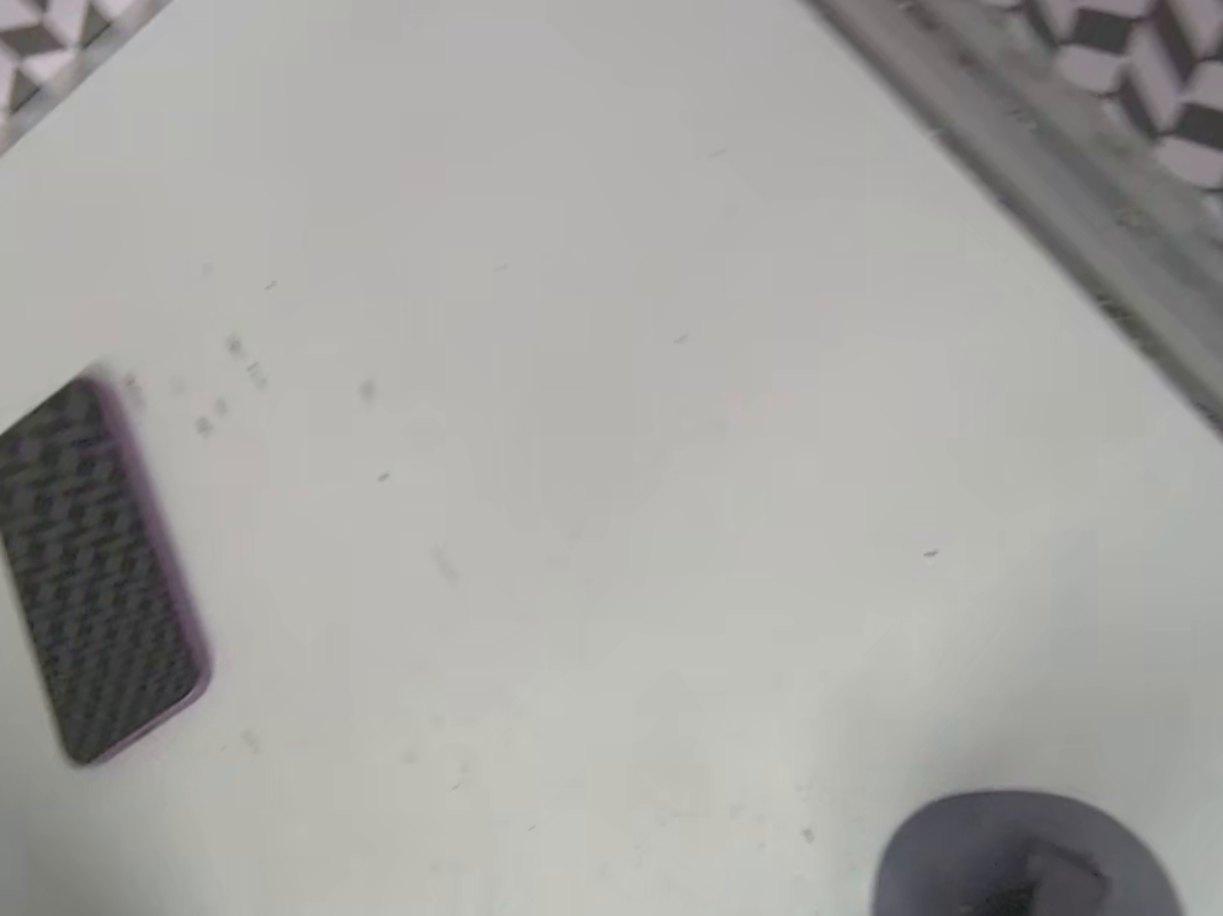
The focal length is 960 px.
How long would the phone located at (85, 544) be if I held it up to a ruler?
146 millimeters

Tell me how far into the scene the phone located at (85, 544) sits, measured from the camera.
404 millimeters

